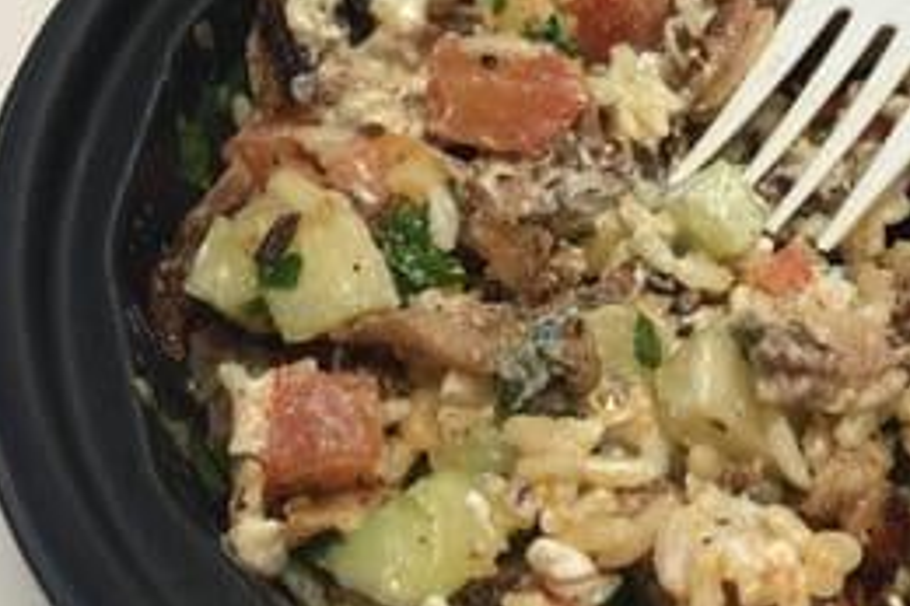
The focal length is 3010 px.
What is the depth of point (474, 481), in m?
0.331
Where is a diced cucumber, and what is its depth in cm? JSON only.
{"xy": [418, 544], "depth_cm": 32.5}
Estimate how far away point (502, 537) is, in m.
0.327
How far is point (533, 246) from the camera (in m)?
0.351
